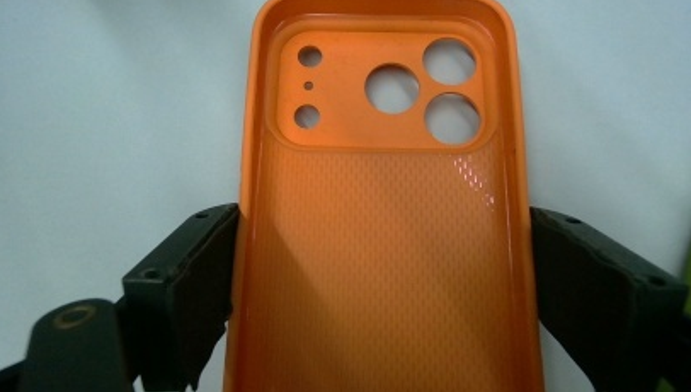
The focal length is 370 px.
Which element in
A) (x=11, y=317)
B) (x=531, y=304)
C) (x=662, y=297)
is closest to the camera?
(x=662, y=297)

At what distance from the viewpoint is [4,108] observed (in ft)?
0.41

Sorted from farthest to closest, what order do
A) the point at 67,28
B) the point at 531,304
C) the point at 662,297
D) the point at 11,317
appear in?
the point at 67,28
the point at 11,317
the point at 531,304
the point at 662,297

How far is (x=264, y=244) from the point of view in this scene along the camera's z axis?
0.288 ft

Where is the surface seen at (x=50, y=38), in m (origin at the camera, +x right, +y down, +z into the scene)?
(-0.106, -0.057, 0.132)

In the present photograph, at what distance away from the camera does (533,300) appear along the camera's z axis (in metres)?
0.08

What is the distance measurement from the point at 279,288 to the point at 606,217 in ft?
0.31

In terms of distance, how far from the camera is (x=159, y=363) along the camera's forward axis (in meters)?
0.06

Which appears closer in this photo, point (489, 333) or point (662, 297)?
point (662, 297)

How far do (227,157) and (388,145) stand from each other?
0.05 m

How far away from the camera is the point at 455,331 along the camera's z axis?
0.08 metres

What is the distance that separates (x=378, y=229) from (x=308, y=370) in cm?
3.5

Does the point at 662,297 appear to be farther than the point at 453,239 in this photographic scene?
No

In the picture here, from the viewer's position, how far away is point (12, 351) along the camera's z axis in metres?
0.10

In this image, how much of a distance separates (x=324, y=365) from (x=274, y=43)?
0.08 meters

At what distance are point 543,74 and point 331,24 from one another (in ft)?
0.23

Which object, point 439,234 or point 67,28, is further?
point 67,28

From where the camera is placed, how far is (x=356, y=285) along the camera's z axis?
85 mm

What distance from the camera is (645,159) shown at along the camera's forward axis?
111 millimetres

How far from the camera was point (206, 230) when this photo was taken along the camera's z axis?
74 mm

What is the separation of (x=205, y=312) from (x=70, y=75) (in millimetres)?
111

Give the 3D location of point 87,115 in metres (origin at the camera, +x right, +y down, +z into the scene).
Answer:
(-0.087, -0.027, 0.124)

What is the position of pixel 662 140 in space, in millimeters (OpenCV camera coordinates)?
(97, -17, 113)
